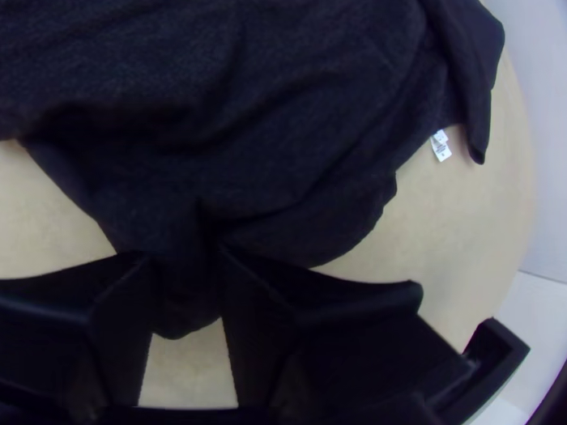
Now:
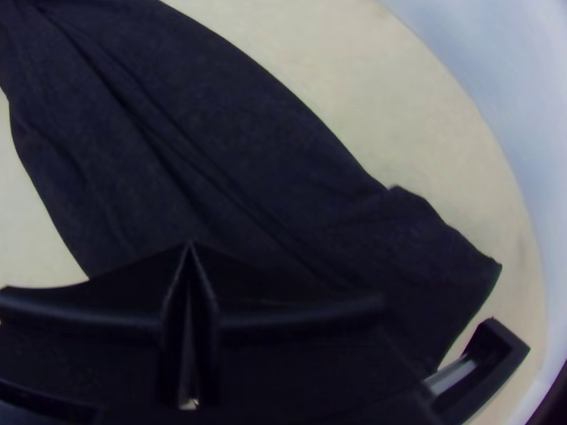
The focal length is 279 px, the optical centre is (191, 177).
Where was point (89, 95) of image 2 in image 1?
out of view
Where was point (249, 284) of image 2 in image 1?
on the gripper
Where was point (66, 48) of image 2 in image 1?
out of view
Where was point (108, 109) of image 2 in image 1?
out of view
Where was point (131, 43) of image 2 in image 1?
out of view
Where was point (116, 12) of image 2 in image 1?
out of view
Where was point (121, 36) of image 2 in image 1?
out of view
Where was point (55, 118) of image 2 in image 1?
out of view
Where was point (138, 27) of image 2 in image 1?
out of view
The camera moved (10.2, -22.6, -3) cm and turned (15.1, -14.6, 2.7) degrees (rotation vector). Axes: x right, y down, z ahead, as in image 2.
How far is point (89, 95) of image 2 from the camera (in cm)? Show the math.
Match in image 1: out of view, so can't triangulate
Estimated depth ≈ 20.0 cm
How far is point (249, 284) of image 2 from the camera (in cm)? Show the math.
Match in image 1: it moves with the camera, so can't triangulate
Estimated depth ≈ 5.8 cm
